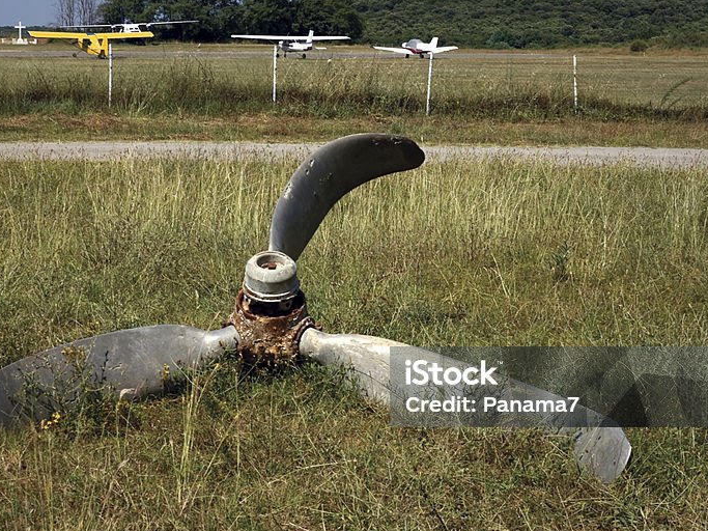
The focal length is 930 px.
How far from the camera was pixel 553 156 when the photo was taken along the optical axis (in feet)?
52.4

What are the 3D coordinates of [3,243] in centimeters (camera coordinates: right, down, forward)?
(-305, -19, 790)

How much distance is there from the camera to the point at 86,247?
7.69 meters

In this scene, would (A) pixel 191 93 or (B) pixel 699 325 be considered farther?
(A) pixel 191 93

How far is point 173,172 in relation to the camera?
1129cm

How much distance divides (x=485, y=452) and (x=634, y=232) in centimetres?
527

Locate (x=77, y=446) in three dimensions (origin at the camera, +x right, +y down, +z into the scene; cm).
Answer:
(-130, 85, 430)

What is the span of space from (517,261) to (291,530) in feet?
15.7

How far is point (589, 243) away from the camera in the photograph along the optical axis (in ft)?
27.8

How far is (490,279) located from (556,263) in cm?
63

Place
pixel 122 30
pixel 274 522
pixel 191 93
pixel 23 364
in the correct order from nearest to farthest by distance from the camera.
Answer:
pixel 274 522 < pixel 23 364 < pixel 191 93 < pixel 122 30

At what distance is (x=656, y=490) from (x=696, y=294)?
3.34 meters

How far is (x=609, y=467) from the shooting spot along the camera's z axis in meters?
4.15

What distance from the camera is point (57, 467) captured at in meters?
4.07

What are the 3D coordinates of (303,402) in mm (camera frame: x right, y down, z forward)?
(-267, 721, 4866)

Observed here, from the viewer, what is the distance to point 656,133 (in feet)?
67.1

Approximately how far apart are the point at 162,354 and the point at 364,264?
3093mm

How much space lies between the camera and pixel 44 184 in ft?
35.4

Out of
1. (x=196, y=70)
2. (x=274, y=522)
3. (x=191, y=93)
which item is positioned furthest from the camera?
(x=196, y=70)

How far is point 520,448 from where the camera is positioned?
14.2 ft

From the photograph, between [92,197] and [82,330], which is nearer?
[82,330]

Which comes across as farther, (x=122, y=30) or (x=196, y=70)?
(x=122, y=30)

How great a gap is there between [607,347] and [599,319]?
2.24 ft
